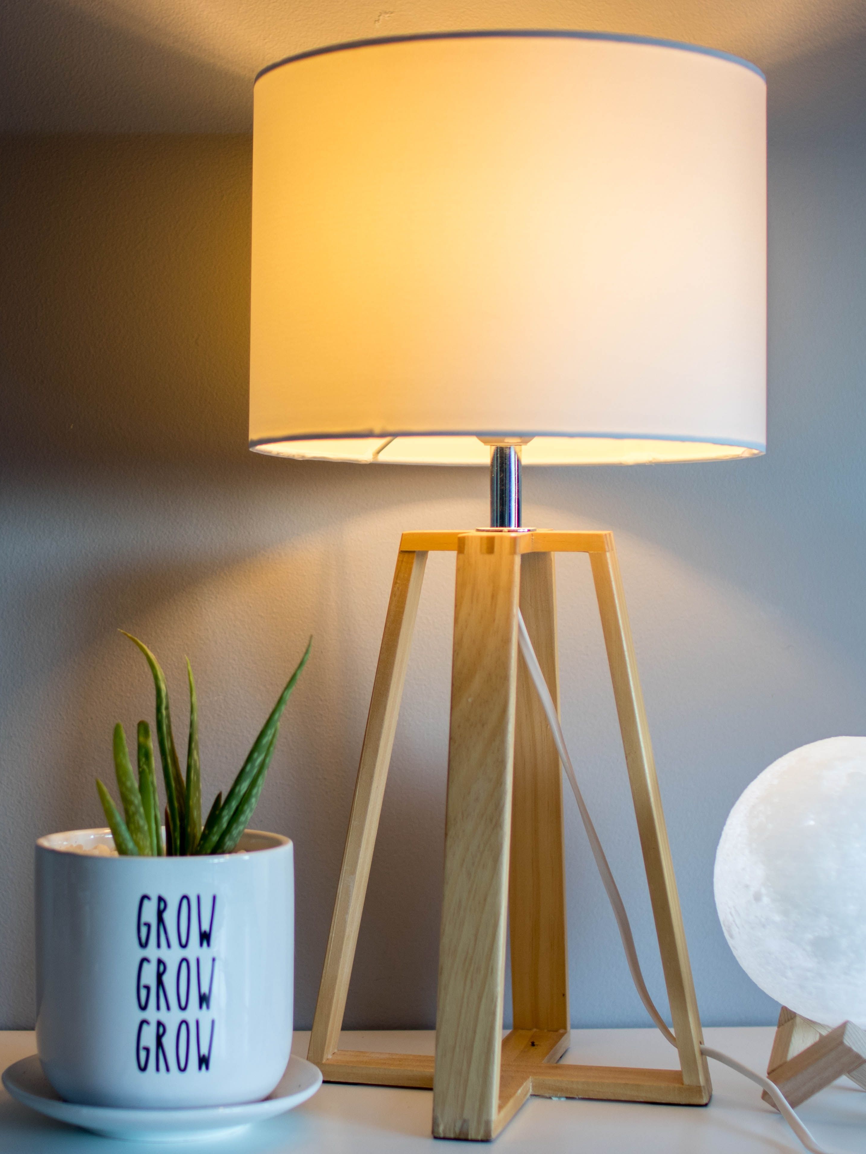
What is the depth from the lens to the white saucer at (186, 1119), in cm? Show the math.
Edges: (2, 1081), (322, 1081)
True size across the view ≈ 18.3 cm
Size in pixels = 322 − 2 = 320 px
Focal length ≈ 1320 px
Depth = focal length × true size / size in pixels = 1320 × 18.3 / 320 = 75.5 cm
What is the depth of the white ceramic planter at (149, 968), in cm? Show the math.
Edges: (104, 828), (104, 1106)
True size across the view ≈ 15.9 cm
Size in pixels = 1106 − 828 = 278 px
Depth = focal length × true size / size in pixels = 1320 × 15.9 / 278 = 75.5 cm
